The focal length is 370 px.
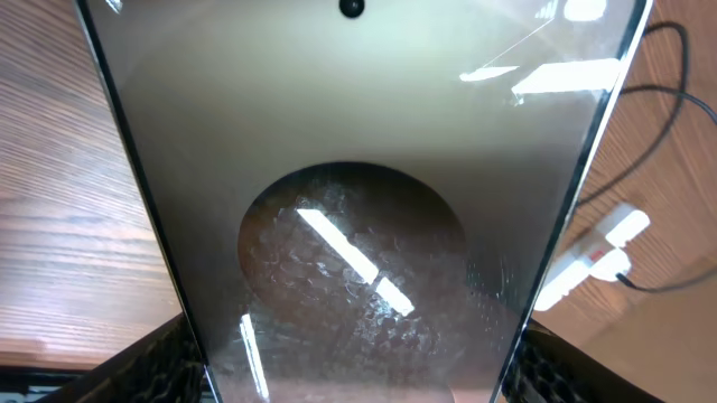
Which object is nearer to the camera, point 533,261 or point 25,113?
point 533,261

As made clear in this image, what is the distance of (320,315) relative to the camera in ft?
0.262

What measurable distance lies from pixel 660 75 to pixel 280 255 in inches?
18.74

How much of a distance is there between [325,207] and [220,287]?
0.030 meters

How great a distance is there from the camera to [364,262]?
72mm

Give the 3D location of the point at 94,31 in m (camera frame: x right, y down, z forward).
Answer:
(-0.039, -0.025, 0.053)

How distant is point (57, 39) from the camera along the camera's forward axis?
0.209 meters

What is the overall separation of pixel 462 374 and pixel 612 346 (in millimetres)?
947

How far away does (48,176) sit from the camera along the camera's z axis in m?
0.253

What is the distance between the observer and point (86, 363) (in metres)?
0.377

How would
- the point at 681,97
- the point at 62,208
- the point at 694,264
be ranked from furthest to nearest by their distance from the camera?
1. the point at 694,264
2. the point at 681,97
3. the point at 62,208

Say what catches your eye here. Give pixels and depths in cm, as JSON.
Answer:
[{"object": "socket", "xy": [593, 252], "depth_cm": 50.8}]

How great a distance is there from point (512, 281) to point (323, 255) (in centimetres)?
3.9

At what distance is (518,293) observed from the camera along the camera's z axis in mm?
75

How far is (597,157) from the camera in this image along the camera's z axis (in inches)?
16.89

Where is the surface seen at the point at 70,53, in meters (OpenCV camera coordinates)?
(-0.172, -0.089, 0.214)

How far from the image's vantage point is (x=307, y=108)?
0.193ft

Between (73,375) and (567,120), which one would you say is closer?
(567,120)
